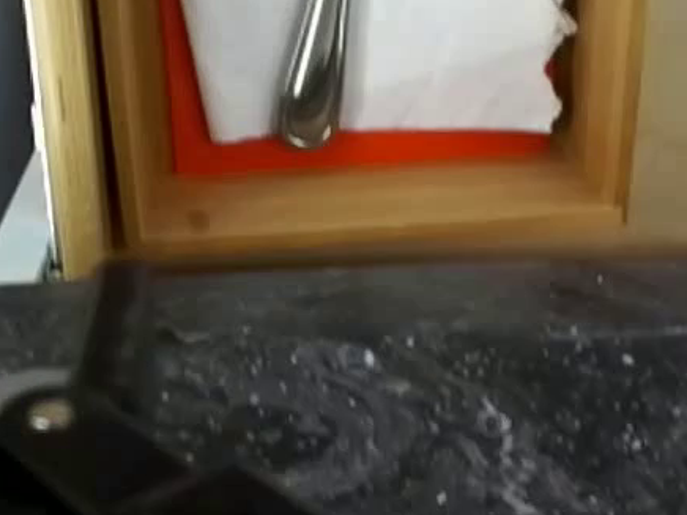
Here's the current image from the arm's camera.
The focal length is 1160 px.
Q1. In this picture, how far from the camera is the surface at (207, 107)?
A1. 39.0 centimetres

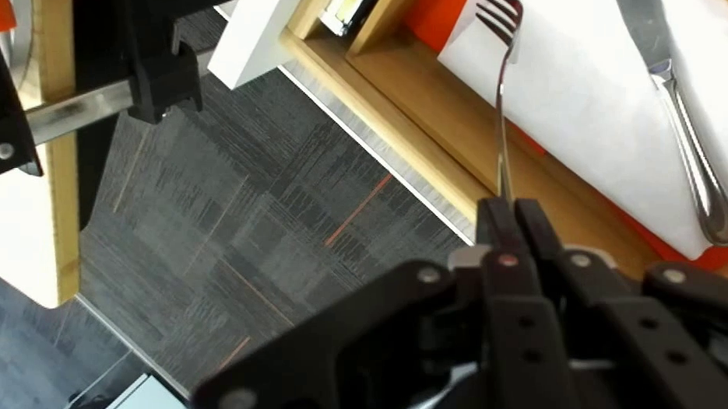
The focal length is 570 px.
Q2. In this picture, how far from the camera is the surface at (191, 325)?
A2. 221.8 centimetres

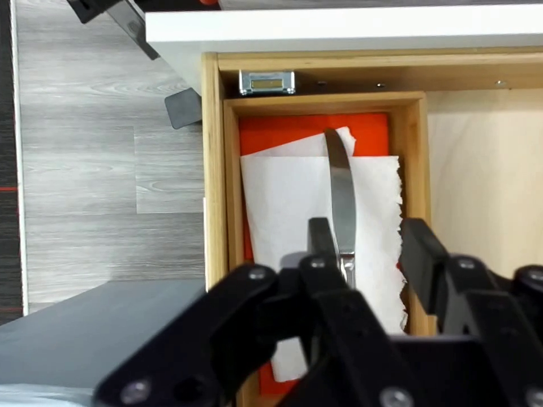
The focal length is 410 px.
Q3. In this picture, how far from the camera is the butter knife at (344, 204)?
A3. 35.9 centimetres

